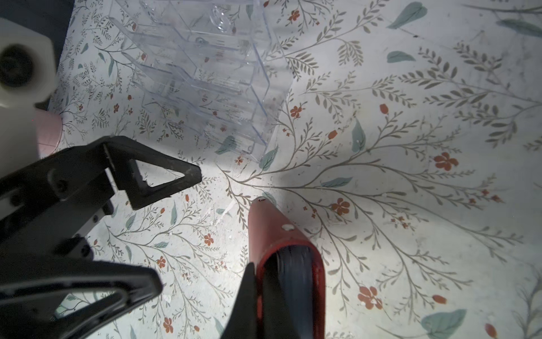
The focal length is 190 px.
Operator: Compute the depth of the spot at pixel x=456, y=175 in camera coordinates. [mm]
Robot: About 155 mm
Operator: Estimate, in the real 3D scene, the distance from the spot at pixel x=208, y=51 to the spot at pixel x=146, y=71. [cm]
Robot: About 13.4 cm
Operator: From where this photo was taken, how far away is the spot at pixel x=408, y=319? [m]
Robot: About 0.156 m
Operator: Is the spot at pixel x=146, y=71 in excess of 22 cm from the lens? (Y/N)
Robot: Y
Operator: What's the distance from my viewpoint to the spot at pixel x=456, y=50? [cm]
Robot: About 16.4 cm
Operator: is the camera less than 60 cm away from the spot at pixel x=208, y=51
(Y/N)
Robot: Y
